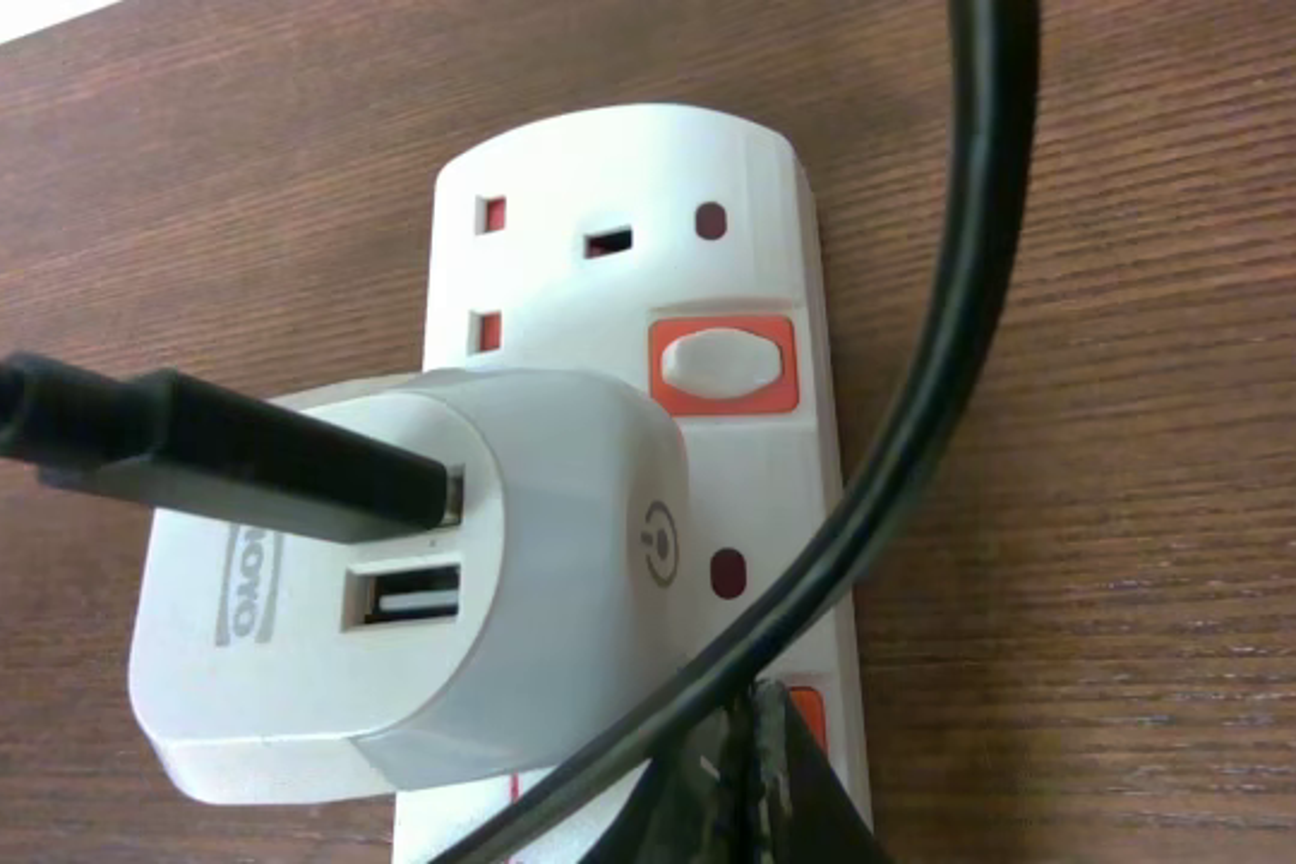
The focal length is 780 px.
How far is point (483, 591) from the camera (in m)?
0.076
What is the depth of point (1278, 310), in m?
0.121
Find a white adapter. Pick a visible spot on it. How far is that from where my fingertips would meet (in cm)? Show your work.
Where the fingertips would meet: at (745, 715), depth ≈ 9.5 cm
White adapter: at (334, 658), depth ≈ 7.9 cm
Forward = object depth − fingertip depth = 7.9 − 9.5 = -1.6 cm
Right of the fingertips ≈ -4.2 cm
Down from the fingertips ≈ -1.1 cm
Distance = √(forward² + right² + down²) = √((-1.6)² + (-4.2)² + (-1.1)²) = 4.6 cm
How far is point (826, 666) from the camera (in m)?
0.108
